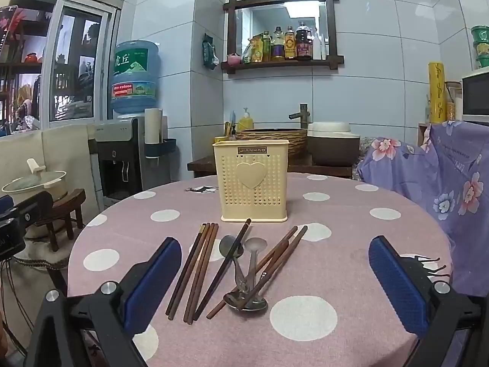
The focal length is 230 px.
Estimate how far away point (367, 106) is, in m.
1.335
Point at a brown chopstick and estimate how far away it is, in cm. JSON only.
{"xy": [285, 256], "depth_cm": 32.1}
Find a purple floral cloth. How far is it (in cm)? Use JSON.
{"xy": [473, 198], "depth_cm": 59.5}
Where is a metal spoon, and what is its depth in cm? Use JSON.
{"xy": [226, 242], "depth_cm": 35.9}
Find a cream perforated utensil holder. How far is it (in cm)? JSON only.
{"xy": [251, 169], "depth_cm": 43.4}
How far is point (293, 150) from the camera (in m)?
1.112
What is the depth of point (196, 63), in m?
1.144
